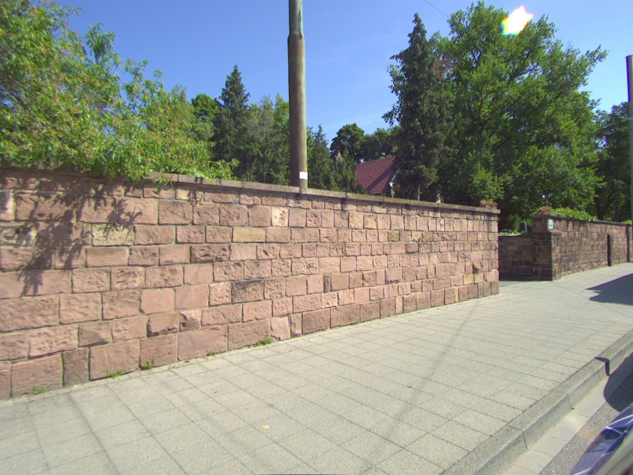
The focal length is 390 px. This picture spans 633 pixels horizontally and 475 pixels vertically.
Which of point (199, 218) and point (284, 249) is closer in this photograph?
point (199, 218)

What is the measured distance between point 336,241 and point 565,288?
808 cm

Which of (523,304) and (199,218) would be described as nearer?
(199,218)

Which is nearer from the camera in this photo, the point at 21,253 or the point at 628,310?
the point at 21,253

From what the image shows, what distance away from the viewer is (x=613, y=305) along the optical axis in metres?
8.23

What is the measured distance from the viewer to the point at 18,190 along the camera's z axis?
322 cm

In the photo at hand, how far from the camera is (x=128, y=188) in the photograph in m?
3.83

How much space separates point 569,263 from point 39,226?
15655mm

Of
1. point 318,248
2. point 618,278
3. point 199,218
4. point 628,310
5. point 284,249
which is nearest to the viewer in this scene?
point 199,218

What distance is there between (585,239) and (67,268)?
1739 cm

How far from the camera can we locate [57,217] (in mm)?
3415

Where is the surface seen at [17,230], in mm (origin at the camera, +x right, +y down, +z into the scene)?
(-2527, -55, 3223)

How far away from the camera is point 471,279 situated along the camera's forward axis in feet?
28.1

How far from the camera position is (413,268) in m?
7.11

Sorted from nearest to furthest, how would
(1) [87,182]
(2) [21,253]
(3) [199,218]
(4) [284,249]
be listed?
(2) [21,253] < (1) [87,182] < (3) [199,218] < (4) [284,249]

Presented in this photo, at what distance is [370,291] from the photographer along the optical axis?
20.7ft

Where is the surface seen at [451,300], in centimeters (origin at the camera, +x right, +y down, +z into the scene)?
(268, 121, 795)

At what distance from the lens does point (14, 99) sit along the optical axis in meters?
3.33

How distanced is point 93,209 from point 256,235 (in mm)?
1848

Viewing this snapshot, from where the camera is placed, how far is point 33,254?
3.29m

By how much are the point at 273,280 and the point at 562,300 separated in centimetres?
694

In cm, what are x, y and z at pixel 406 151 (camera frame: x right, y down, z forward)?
(415, -385, 1826)

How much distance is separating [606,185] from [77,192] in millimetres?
35898
